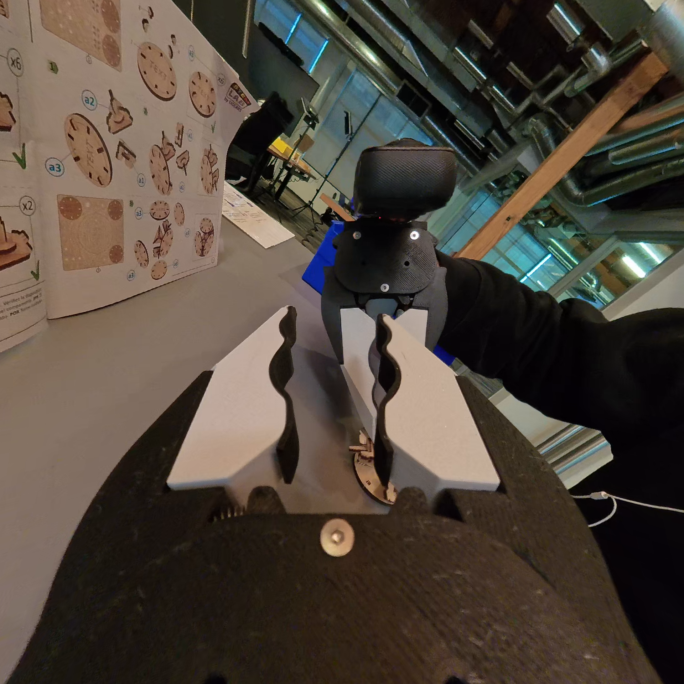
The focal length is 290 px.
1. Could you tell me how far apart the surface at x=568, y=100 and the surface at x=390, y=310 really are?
approx. 446.4 centimetres
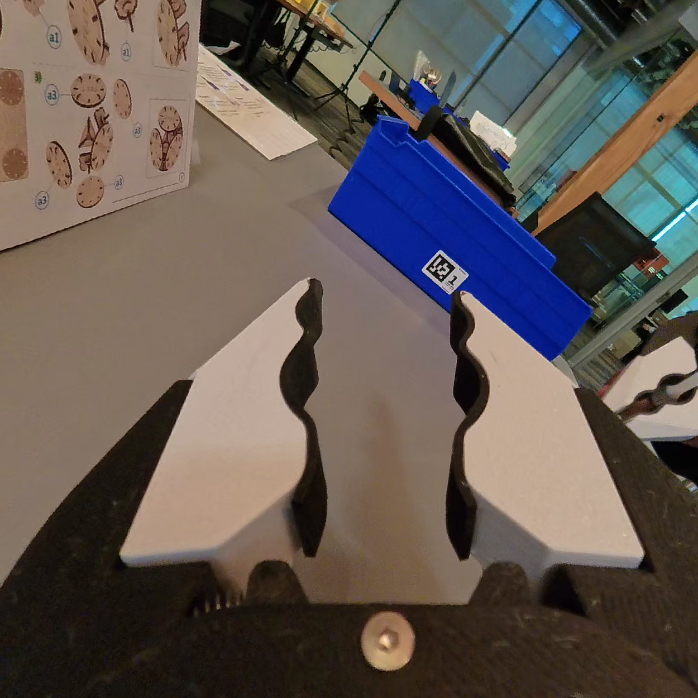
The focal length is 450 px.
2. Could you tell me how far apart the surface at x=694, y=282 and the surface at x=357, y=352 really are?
approx. 483.6 centimetres
